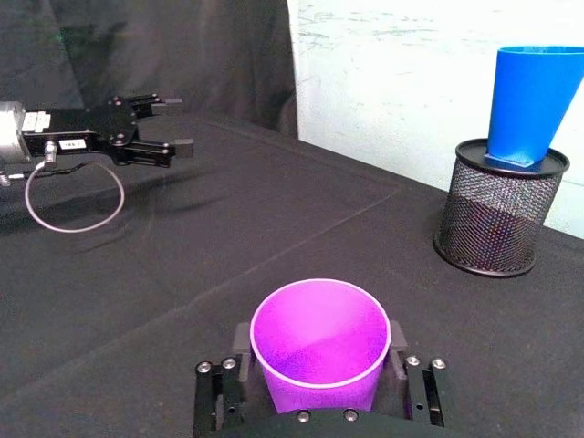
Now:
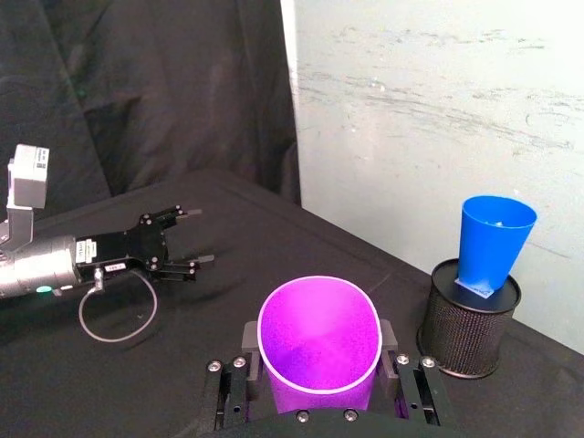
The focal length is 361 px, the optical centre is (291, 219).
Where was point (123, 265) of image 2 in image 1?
[83, 144]
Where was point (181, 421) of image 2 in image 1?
[141, 315]
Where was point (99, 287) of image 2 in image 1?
[50, 161]
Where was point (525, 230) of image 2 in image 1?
[581, 60]
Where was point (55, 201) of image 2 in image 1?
hidden
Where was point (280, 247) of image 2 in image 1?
[274, 169]
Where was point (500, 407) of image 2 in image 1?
[541, 304]
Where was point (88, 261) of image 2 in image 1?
[38, 131]
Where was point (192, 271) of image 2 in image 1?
[165, 151]
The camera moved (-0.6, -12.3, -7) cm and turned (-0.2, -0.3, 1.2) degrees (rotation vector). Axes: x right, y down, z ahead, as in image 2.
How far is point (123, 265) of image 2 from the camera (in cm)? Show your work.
Match in image 1: (83, 144)
Lens distortion: small
Corrected for the turn = (83, 144) rotated by (0.2, 0.3, -1.2) degrees = (84, 147)
Disparity in y = 147 - 265 = -118 px
Pixels from centre = 147 - 219 = -72 px
Depth = (focal length × move down - pixels from centre × move ahead) / disparity = (361 × (-12.3) - (-72) × (-7)) / (-118) = (-4440.3 - 504) / (-118) = -4944.3 / (-118) = 41.9 cm
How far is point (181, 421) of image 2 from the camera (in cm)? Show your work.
Match in image 1: (141, 315)
Lens distortion: small
Corrected for the turn = (141, 315) rotated by (0.2, 0.3, -1.2) degrees = (145, 317)
Disparity in y = 317 - 421 = -104 px
Pixels from centre = 317 - 219 = 98 px
Depth = (focal length × move down - pixels from centre × move ahead) / disparity = (361 × (-12.3) - 98 × (-7)) / (-104) = (-4440.3 - (-686)) / (-104) = -3754.3 / (-104) = 36.1 cm
